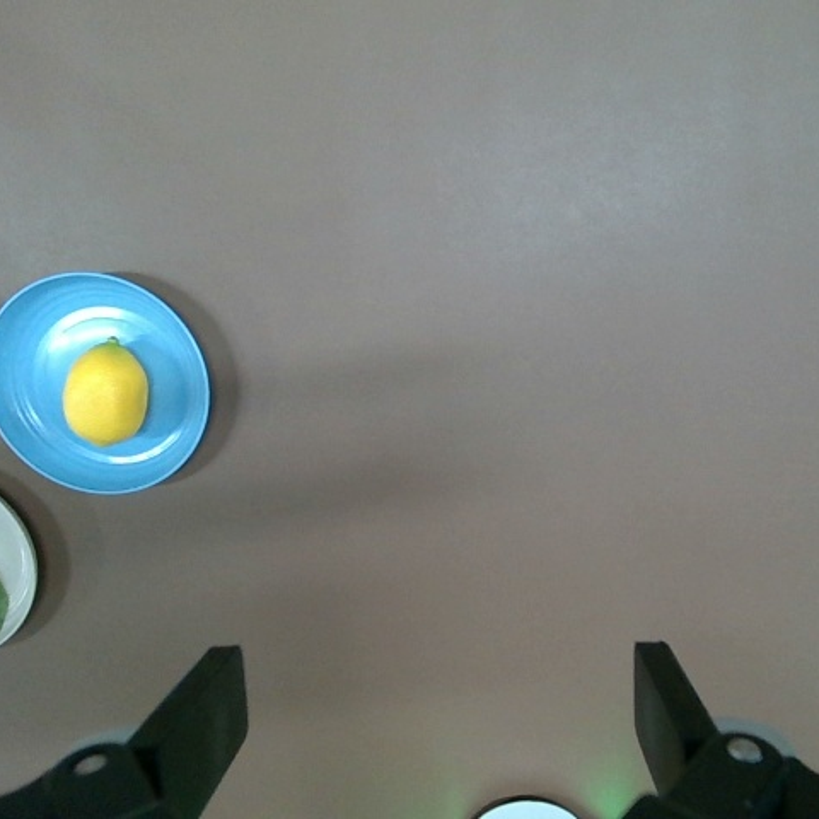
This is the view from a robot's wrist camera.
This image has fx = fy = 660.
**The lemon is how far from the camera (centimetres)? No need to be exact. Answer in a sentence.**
The camera is 54 cm from the lemon.

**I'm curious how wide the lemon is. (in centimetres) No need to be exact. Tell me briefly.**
7 cm, roughly.

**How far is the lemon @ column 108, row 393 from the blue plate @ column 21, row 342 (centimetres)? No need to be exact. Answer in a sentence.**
The distance is about 12 cm.

